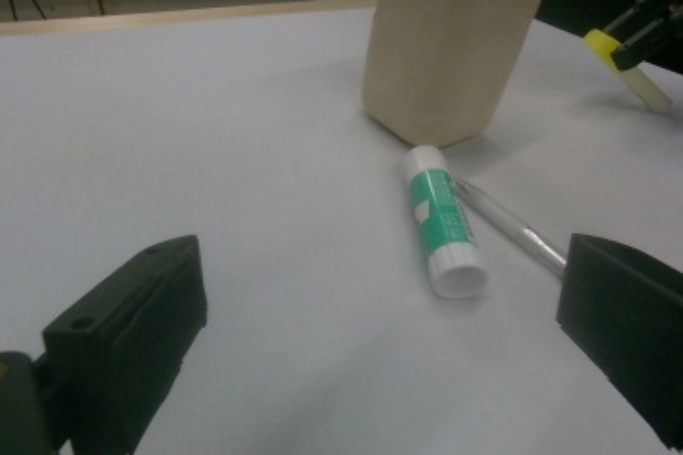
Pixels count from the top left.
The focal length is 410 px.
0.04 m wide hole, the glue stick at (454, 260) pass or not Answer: Yes.
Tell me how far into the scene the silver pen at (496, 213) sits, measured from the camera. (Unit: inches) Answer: About 9.3 in.
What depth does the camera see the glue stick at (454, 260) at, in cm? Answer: About 18.3 cm.
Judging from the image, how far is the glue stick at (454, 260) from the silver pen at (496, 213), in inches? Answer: About 2.8 in.
